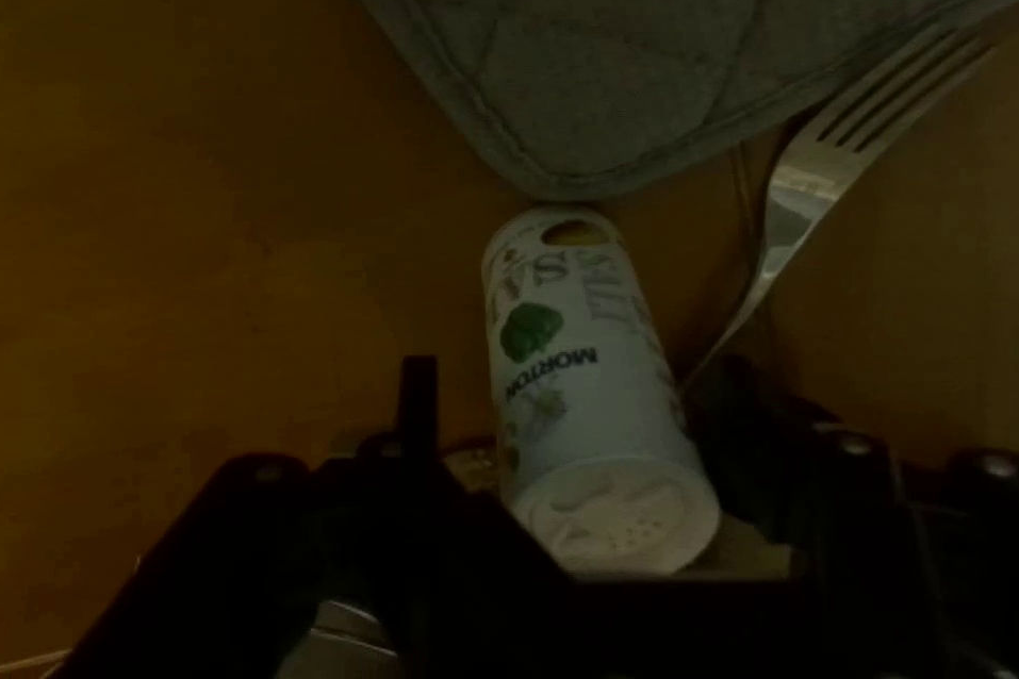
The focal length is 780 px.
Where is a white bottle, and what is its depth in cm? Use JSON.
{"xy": [584, 393], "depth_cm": 15.4}
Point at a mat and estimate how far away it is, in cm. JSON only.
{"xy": [643, 50], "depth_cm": 18.5}
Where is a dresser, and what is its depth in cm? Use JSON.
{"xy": [100, 231], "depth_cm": 21.6}
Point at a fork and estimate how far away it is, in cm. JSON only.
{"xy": [798, 198], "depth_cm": 21.2}
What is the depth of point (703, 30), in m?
0.183
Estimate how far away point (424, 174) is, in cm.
20.7
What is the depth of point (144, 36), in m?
0.185
